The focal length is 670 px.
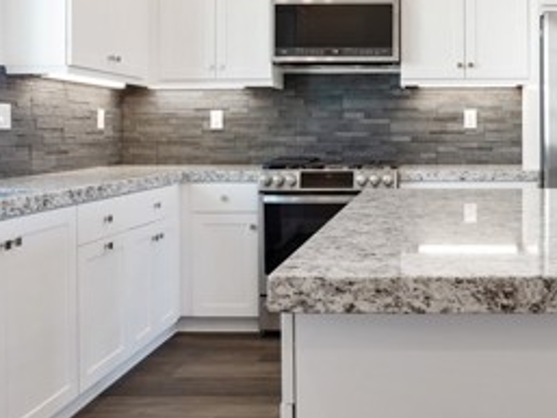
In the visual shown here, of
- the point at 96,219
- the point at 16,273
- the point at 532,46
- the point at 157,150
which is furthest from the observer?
the point at 157,150

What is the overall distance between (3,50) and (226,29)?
3.95ft

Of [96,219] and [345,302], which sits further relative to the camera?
[96,219]

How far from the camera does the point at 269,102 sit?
13.9ft

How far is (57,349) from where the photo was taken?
271 cm

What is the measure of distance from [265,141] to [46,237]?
189cm

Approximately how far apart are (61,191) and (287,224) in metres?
1.29

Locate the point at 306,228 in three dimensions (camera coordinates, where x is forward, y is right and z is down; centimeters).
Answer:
(360, 16, 9)

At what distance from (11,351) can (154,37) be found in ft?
7.12

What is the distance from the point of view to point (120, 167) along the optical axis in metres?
4.24

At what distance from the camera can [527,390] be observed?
102cm

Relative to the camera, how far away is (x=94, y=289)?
9.67ft

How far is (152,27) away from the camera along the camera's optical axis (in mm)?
4045

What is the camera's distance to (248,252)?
3761mm

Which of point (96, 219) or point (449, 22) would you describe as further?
point (449, 22)

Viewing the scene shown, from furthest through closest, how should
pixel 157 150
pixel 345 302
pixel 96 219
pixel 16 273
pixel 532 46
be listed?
pixel 157 150 → pixel 532 46 → pixel 96 219 → pixel 16 273 → pixel 345 302

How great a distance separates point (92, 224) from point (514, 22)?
7.86 feet

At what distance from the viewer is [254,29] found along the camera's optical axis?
3927mm

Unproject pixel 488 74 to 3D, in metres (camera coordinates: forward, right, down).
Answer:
(3.63, 1.19, -0.76)

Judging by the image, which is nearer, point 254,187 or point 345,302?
point 345,302

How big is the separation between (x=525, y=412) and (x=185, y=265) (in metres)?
2.95

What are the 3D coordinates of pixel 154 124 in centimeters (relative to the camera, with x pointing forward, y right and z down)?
(441, -73, -54)

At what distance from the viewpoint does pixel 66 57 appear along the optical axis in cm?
319
